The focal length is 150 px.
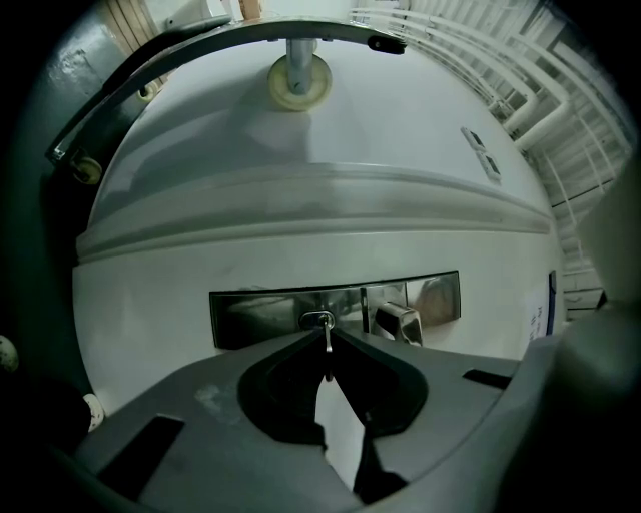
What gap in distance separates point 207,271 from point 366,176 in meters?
0.245

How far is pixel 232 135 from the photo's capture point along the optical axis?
0.230 m

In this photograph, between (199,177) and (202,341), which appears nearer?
(202,341)

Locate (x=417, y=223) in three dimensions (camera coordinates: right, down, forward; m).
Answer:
(0.131, -0.044, 0.188)

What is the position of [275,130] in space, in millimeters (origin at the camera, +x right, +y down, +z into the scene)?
(-89, -238, 233)

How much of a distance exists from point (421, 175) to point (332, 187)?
0.157m

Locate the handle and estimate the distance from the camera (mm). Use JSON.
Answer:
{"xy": [399, 323], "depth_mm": 108}

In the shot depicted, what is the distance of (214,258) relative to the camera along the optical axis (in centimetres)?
16.2

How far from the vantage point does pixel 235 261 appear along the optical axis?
0.533ft

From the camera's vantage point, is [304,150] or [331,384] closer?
[331,384]

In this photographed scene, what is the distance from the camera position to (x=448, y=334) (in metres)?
0.160

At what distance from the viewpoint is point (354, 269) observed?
16.6 cm

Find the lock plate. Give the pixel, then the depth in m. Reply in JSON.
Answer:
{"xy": [260, 311], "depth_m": 0.148}

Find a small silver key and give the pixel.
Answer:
(328, 339)

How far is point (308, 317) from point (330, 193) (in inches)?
5.98

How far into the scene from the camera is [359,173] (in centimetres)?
19.9

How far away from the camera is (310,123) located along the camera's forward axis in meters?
0.238

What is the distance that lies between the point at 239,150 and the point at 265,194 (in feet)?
0.443

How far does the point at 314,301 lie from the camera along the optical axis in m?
0.151

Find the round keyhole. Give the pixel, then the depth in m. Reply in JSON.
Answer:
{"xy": [318, 320], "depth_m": 0.146}

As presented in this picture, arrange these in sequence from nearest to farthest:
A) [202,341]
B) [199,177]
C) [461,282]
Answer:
[202,341] → [461,282] → [199,177]
